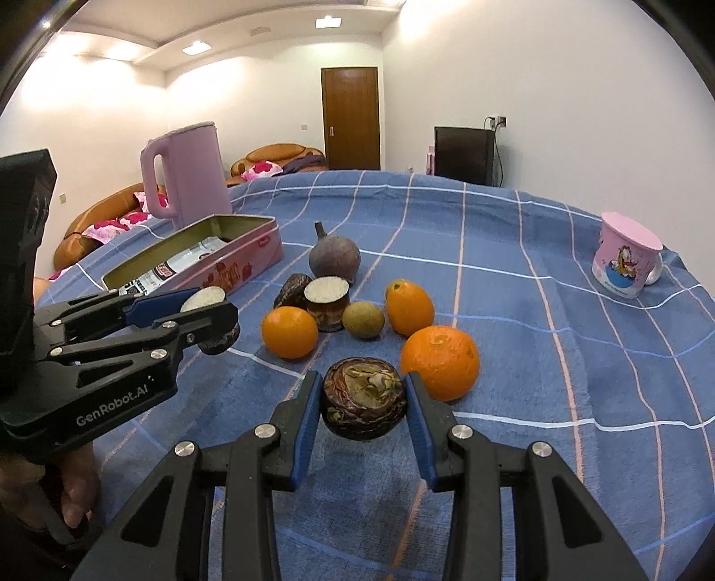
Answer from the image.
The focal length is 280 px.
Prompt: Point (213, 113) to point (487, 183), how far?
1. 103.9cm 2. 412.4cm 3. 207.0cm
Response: 2

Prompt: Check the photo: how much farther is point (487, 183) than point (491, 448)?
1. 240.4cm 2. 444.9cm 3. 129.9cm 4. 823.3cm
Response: 3

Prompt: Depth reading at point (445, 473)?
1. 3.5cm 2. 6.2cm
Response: 2

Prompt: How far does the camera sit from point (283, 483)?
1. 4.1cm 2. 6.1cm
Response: 2

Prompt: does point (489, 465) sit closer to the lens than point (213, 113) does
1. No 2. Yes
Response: 2

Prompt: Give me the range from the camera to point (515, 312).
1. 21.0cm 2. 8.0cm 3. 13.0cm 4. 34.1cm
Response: 1

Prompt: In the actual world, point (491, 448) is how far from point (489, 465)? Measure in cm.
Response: 0.7cm

